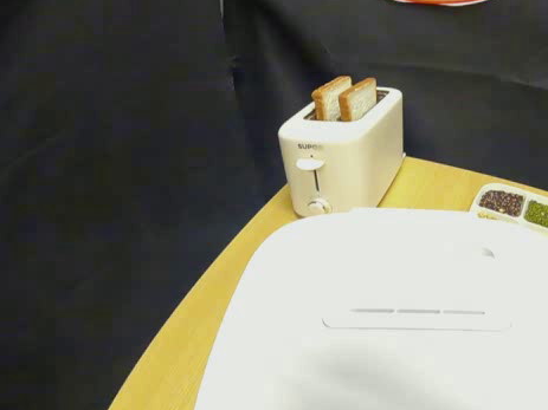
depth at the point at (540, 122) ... 21.3 inches
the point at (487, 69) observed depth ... 21.7 inches
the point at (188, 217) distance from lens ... 32.3 inches
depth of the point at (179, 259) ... 33.0 inches
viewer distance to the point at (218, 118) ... 30.5 inches
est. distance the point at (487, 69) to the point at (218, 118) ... 20.3 inches
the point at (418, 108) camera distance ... 25.8 inches
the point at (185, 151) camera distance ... 29.9 inches
